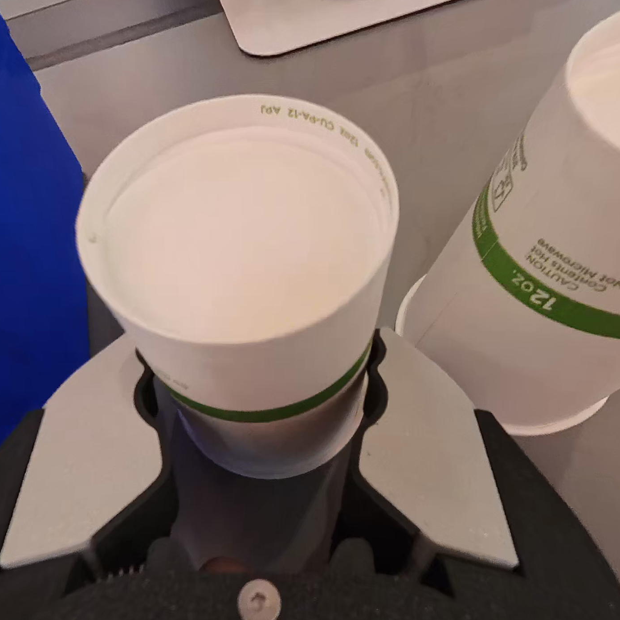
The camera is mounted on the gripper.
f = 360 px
Question: Can you tell how far the surface at (x=184, y=111) is from the camera? Answer in a sentence.
Answer: It's roughly 8.4 centimetres from the lens.

Question: Can you tell how far the surface at (x=488, y=483) is from the camera? Answer in a sentence.
Answer: It's roughly 7.1 centimetres from the lens.

Question: Can you tell how far the surface at (x=403, y=223) is from the camera? Answer in a sentence.
Answer: It's roughly 21.5 centimetres from the lens.

Question: Can you tell how far the surface at (x=220, y=475) is from the camera? Answer in a sentence.
Answer: It's roughly 14.6 centimetres from the lens.

Question: Can you tell how far the surface at (x=339, y=509) is from the camera? Answer in a sentence.
Answer: It's roughly 14.0 centimetres from the lens.

Question: Can you tell how far the surface at (x=208, y=177) is from the camera? Answer in a sentence.
Answer: It's roughly 8.0 centimetres from the lens.

Question: distance camera the surface at (x=2, y=269)
Answer in a sentence.
Answer: I'd say 11.8 centimetres.

